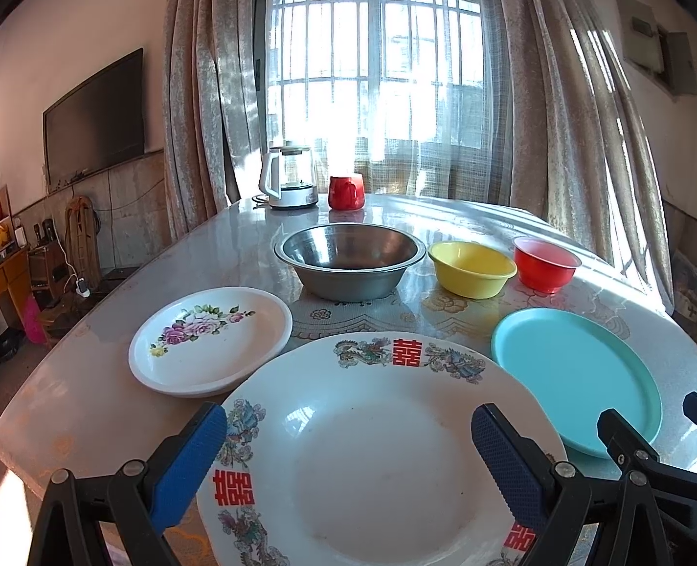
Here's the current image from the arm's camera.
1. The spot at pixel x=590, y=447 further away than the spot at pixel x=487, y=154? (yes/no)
No
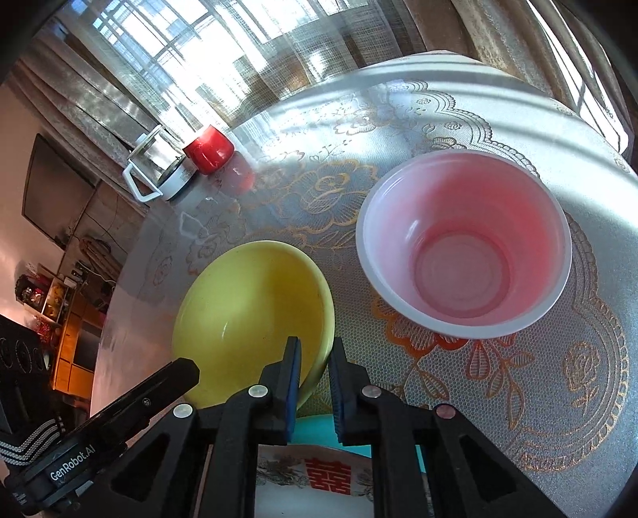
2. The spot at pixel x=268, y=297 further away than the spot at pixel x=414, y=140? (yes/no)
No
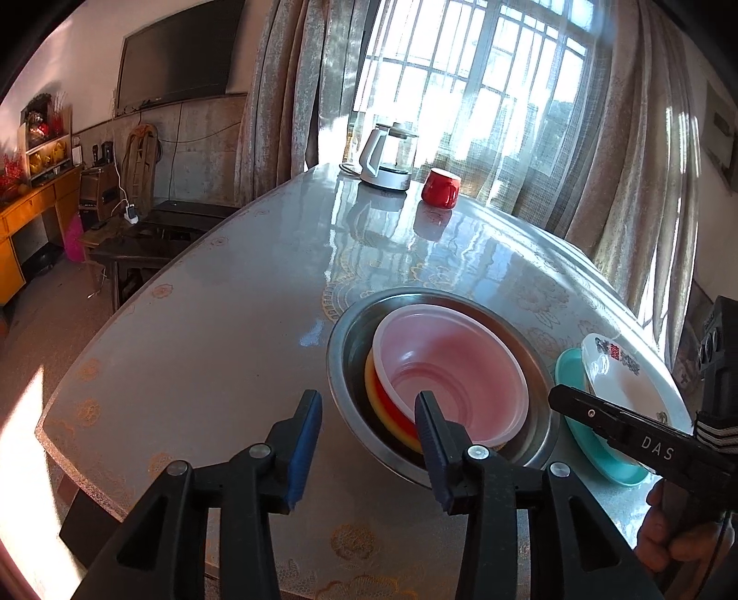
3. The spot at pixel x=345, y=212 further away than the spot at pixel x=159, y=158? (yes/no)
No
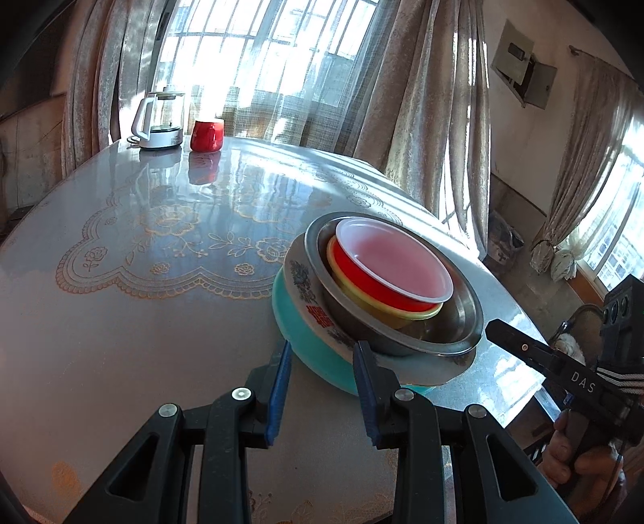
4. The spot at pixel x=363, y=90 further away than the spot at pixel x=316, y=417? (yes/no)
Yes
